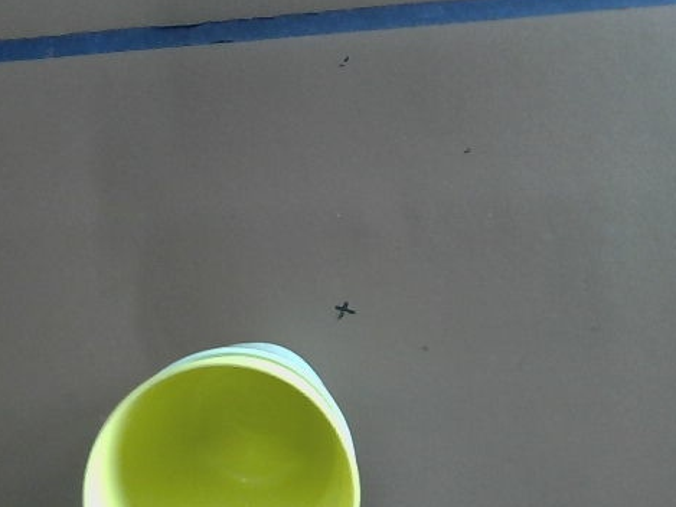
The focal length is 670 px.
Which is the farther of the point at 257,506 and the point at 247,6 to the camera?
the point at 247,6

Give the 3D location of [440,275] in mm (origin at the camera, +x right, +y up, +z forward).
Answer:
(43, -9, 286)

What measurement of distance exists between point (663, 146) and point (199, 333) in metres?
0.211

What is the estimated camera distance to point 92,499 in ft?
0.629

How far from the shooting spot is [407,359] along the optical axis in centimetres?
28.7

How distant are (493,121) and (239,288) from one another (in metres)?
0.129

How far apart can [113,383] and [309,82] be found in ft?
0.510

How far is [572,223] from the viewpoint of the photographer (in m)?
0.287

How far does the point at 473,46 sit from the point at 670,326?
143 mm

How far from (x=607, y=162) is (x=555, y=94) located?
1.40 inches

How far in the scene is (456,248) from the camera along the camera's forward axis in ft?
0.939

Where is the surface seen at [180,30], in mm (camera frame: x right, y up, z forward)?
(-68, 97, 283)

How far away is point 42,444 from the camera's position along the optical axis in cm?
28.5

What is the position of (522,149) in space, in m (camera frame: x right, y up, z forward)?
(0.077, 0.044, 0.286)

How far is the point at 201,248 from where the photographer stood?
28.5 cm

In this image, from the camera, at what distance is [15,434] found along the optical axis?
0.934ft

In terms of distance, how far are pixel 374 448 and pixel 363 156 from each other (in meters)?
0.125

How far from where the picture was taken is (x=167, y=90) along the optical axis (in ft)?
0.929

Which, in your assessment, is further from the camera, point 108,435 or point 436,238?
point 436,238

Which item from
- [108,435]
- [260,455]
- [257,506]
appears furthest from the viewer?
[260,455]

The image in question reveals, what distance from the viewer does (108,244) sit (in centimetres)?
28.4

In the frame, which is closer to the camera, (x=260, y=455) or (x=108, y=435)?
(x=108, y=435)

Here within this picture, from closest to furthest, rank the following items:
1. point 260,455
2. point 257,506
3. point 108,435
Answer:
point 108,435
point 257,506
point 260,455
